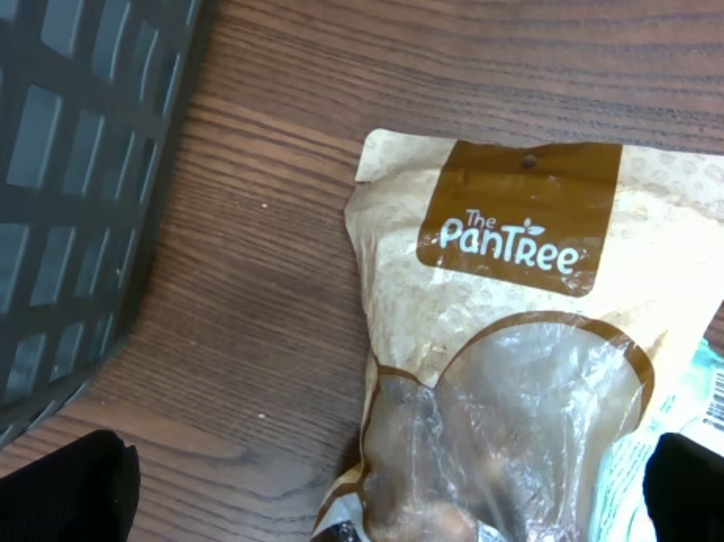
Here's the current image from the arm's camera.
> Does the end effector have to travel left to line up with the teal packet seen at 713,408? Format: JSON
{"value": false}
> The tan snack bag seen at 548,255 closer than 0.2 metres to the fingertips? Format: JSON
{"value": true}
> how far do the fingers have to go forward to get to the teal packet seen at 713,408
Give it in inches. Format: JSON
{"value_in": 3.9}
